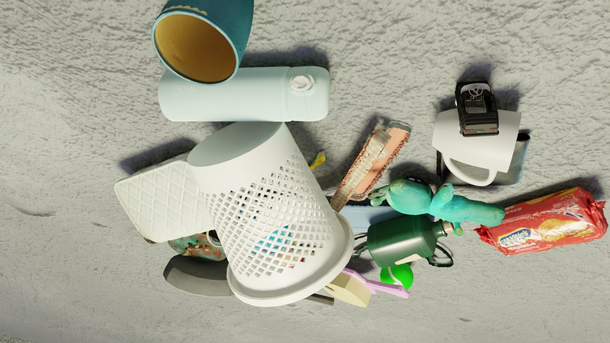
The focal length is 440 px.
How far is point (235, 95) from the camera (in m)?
0.501
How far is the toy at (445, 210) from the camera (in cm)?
63.9
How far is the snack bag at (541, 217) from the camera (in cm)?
65.0
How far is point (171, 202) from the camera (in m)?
0.692
